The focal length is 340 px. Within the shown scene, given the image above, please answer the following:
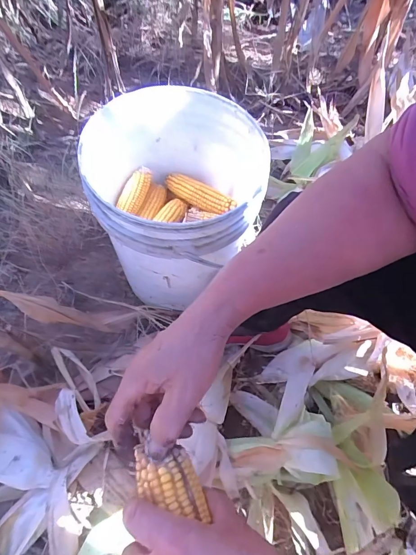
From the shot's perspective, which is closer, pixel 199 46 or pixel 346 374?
pixel 346 374

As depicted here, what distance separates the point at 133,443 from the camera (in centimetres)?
27.9

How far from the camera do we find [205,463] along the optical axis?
0.537 meters

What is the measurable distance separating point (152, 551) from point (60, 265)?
2.517 ft

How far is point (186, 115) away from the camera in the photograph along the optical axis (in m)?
0.636

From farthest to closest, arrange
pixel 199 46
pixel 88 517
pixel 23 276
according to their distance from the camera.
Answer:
1. pixel 199 46
2. pixel 23 276
3. pixel 88 517

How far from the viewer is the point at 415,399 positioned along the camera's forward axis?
628mm

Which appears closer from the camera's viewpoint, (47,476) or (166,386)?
(166,386)

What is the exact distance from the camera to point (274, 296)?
28.8 cm

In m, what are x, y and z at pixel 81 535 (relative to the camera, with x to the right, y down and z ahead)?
(-0.217, 0.441, 0.583)

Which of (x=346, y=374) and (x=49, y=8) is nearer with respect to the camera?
(x=346, y=374)

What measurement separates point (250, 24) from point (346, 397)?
1.469 m

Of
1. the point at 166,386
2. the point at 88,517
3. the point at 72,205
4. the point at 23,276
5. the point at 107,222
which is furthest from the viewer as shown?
the point at 72,205

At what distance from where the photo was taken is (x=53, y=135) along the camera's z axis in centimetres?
115.7

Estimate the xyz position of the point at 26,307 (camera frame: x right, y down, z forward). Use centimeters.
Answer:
(-28.6, 4.7, 53.8)

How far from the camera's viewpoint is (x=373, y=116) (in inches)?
34.03

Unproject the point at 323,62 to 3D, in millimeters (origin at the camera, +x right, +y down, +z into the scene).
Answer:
(438, -811, 1287)

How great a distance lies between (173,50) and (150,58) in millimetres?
107

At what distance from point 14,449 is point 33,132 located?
3.057ft

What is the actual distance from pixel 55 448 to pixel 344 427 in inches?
20.27

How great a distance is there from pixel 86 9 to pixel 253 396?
152.3cm

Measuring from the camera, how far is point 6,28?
0.848 m

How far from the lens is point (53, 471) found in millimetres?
604
